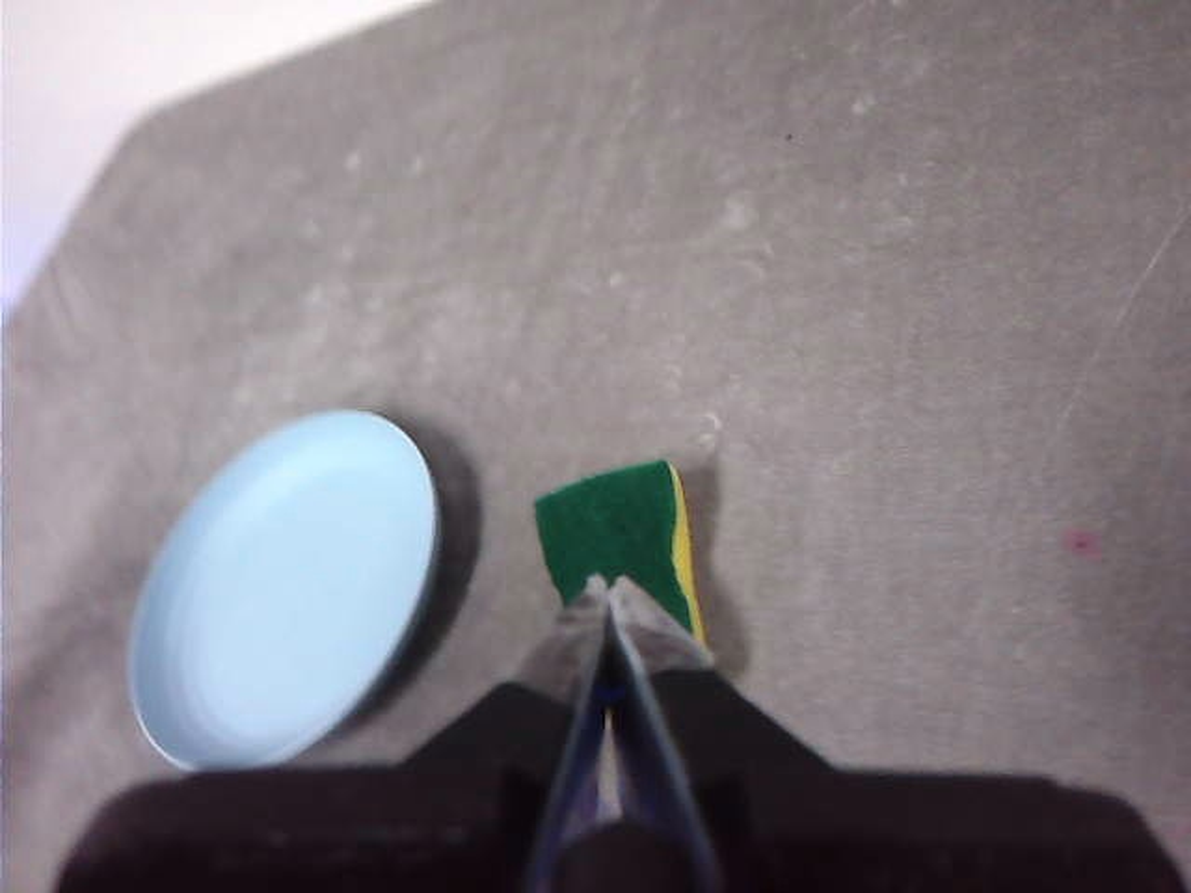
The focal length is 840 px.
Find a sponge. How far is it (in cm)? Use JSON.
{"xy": [620, 527], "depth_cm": 36.0}
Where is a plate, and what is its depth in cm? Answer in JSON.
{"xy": [283, 583], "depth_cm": 47.2}
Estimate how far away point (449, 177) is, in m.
0.604
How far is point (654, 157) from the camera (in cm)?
51.4
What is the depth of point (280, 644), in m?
0.451
